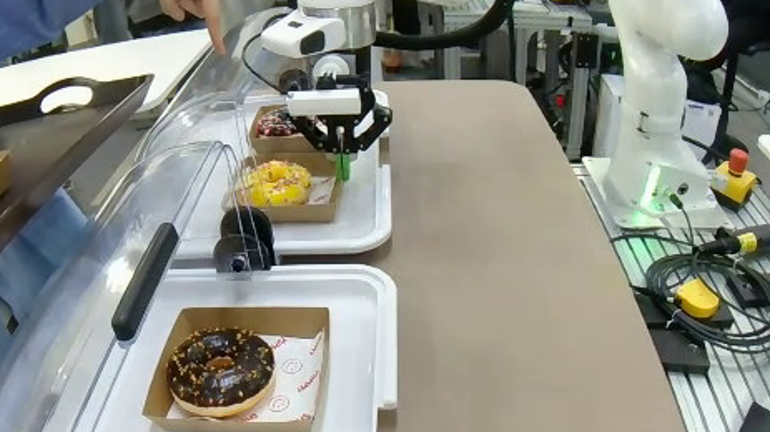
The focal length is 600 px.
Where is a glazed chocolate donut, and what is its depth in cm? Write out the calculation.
Location: (218, 373)
Edges: (167, 373), (271, 373)
Size in pixels = 271 − 167 = 104 px
Real size ≈ 8.9 cm
Distance = focal length × real size ÷ size in pixels = 600 × 8.9 ÷ 104 = 51.3 cm
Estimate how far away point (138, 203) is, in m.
0.43
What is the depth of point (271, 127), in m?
0.85
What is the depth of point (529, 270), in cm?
61.0
